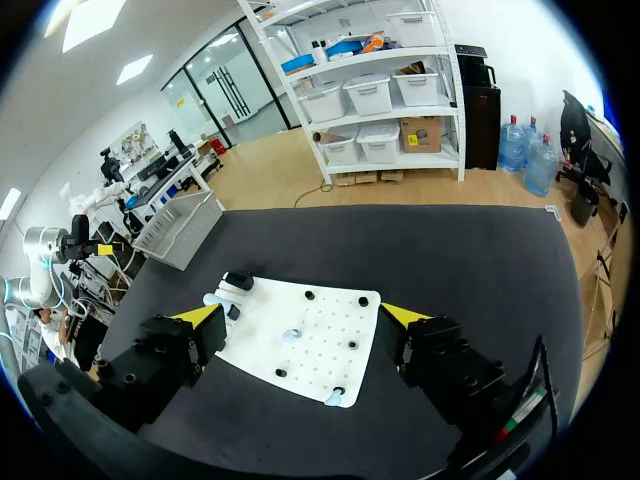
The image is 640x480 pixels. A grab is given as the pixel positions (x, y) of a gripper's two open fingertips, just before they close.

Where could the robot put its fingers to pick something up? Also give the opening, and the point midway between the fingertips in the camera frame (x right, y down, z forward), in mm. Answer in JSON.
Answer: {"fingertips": [[322, 391], [352, 399]], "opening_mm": 37, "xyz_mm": [34, 186, 189]}

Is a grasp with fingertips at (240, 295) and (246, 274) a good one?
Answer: Yes

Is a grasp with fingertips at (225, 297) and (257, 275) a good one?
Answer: No

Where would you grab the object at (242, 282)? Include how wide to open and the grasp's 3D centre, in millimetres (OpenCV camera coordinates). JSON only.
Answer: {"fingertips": [[226, 285], [257, 288]], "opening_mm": 75, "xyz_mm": [-118, 94, 356]}

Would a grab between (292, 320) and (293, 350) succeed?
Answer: Yes

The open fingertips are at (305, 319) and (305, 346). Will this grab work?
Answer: No

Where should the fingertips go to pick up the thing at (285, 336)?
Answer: [[292, 324], [292, 345]]

